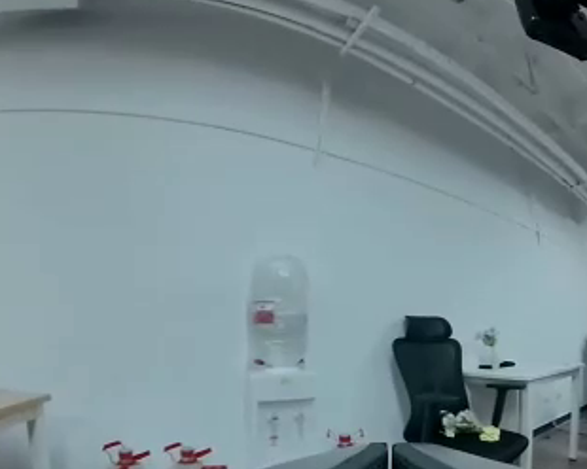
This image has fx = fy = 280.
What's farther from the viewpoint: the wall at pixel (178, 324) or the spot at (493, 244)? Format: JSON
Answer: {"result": "spot at (493, 244)"}
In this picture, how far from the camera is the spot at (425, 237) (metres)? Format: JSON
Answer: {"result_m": 1.81}
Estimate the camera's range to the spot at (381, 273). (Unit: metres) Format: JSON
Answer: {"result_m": 1.62}
